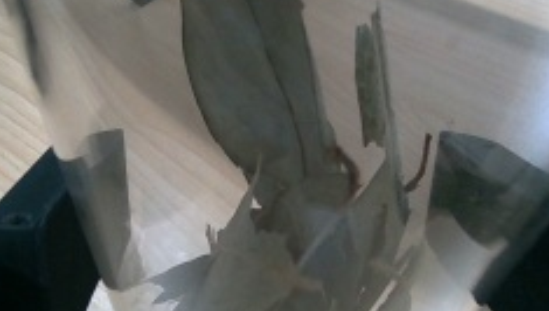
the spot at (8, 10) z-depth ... 12.2 inches
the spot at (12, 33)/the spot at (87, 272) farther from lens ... the spot at (12, 33)
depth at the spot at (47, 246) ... 2.7 inches
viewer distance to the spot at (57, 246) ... 2.8 inches
